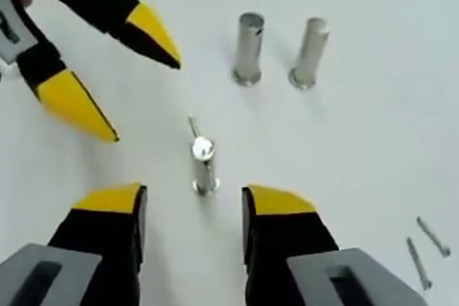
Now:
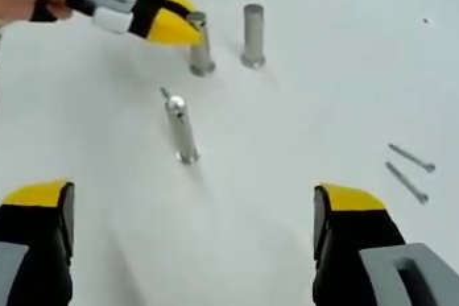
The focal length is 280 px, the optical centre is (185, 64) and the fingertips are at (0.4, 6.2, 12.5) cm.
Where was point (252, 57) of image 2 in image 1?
[302, 77]
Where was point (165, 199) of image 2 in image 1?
[171, 232]
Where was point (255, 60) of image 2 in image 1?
[304, 80]
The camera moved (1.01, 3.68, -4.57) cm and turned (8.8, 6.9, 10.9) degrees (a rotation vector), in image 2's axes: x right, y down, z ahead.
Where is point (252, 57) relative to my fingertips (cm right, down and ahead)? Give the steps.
Match in image 1: (302, 77)
Lens distortion: small
With the camera's turn undone = (302, 77) rotated by (-8.8, -6.9, -10.9) degrees = (270, 100)
Parallax in y = 100 - 57 = 43 px
Pixels from centre = 100 - 64 = 36 px
Depth = (focal length * move down - pixels from centre * move ahead) / parallax = (280 * 3.68 - 36 * (-4.57)) / 43 = (1030.4 - (-164.52)) / 43 = 1194.92 / 43 = 27.8 cm
Right of the camera ≈ 6.8 cm
Down from the camera ≈ -0.8 cm
Offset = (right, down, depth) - fingertips = (6.8, -0.8, 27.8) - (0.4, 6.2, 12.5) = (6.4, -7.0, 15.3) cm
Between the fingers? no
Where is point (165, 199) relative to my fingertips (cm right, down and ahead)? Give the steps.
Match in image 1: (171, 232)
Lens distortion: too large to triangulate
Estimated depth ≈ 18.9 cm
Right of the camera ≈ -1.5 cm
Down from the camera ≈ 9.9 cm
Offset = (right, down, depth) - fingertips = (-1.5, 9.9, 18.9) - (0.4, 6.2, 12.5) = (-1.9, 3.7, 6.4) cm
Between the fingers? no
